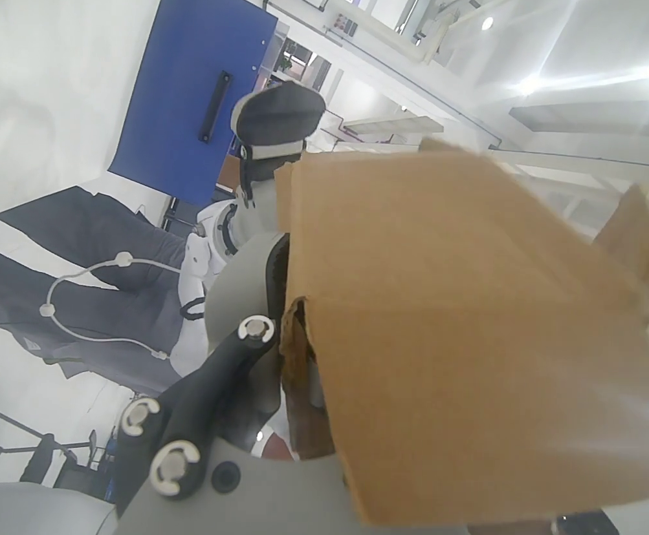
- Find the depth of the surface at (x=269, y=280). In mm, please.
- 106 millimeters
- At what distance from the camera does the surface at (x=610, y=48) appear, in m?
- 3.804 meters
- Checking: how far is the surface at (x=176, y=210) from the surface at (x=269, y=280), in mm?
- 4306 millimeters
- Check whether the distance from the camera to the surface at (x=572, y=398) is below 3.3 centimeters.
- nope
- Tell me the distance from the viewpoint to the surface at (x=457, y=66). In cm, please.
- 623.0 centimeters
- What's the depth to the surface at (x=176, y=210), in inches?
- 153.1 inches
